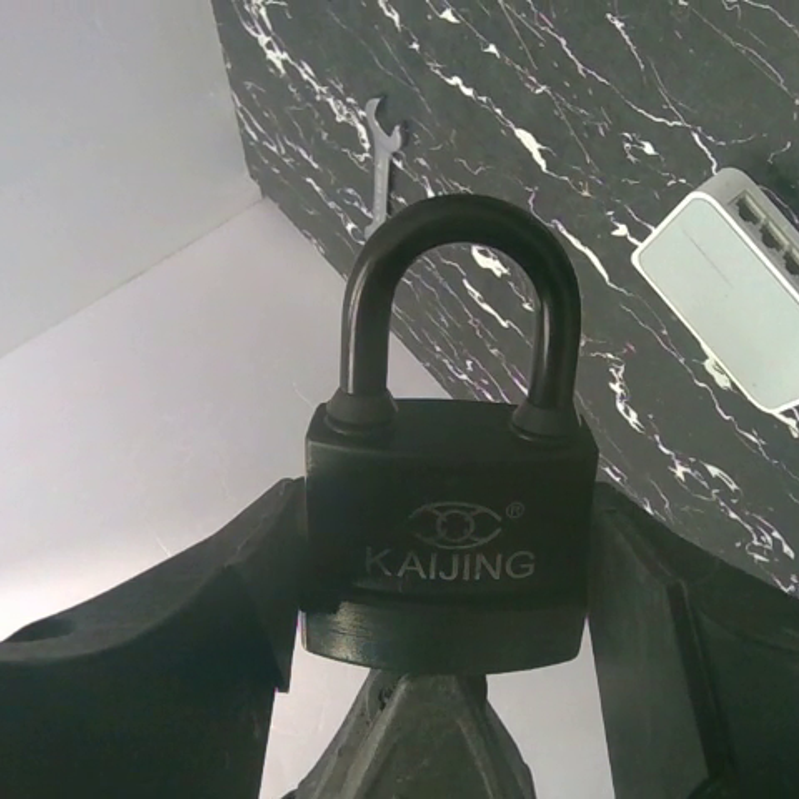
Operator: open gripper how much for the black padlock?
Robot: 5.1 cm
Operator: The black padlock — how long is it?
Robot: 8.9 cm
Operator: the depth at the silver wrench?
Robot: 51.6 cm
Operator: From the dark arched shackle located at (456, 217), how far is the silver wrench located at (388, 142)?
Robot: 43.1 cm
